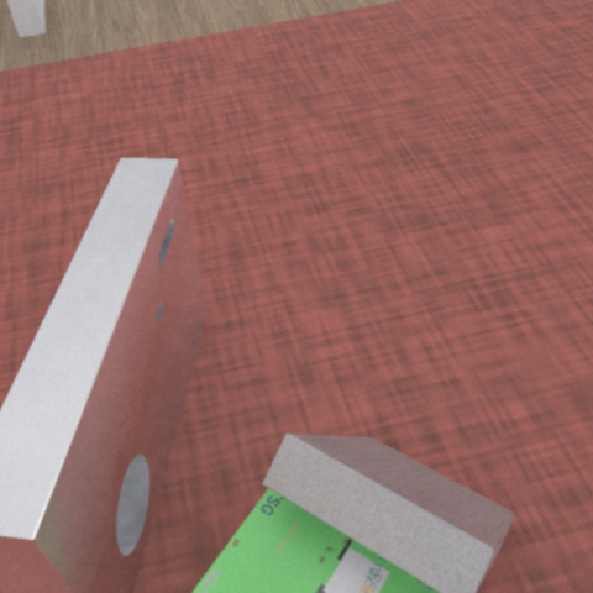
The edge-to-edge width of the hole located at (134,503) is 3.8 cm.
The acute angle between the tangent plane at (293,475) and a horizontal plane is 35°.
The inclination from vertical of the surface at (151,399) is 0°.
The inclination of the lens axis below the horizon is 47°.
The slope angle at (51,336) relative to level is 0°.
